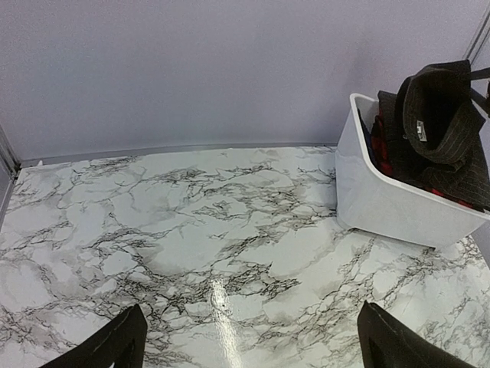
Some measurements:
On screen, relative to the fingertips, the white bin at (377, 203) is higher.
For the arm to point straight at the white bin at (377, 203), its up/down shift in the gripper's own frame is 9.4 centimeters down.
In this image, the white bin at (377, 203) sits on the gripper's right.
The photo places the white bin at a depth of 38.3 centimeters.
